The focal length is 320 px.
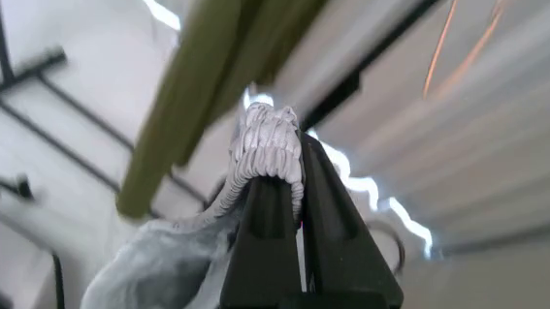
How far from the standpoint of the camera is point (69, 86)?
1020 mm

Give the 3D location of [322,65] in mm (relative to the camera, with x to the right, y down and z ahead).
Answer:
(184, -347, 1221)

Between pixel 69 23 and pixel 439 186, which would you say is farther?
pixel 439 186

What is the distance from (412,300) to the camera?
1.291 meters

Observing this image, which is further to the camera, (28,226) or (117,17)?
(117,17)

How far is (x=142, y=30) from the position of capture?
130.5cm

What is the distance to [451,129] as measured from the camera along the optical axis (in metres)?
1.268

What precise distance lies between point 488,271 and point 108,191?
1341 mm

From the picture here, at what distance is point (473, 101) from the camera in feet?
3.820

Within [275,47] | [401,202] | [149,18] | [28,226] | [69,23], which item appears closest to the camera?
[275,47]

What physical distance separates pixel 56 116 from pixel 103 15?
0.534 m

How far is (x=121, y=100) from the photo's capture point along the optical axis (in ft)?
3.618

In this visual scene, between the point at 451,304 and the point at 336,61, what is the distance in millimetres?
997

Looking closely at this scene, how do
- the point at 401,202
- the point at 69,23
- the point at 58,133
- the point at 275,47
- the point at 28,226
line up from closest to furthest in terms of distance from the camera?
the point at 275,47 → the point at 28,226 → the point at 58,133 → the point at 69,23 → the point at 401,202

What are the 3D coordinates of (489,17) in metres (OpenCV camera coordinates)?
(0.652, -0.416, 0.960)

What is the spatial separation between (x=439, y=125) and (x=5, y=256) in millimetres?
1393

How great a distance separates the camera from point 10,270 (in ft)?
1.768

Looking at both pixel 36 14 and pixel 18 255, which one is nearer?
pixel 18 255

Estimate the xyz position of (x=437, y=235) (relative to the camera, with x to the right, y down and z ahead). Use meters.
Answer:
(0.843, 0.421, 1.648)

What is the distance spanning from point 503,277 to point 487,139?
1.668 ft

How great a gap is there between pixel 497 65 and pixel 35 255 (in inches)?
54.54

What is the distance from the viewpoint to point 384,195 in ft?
5.296

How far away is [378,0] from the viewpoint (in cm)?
103.3
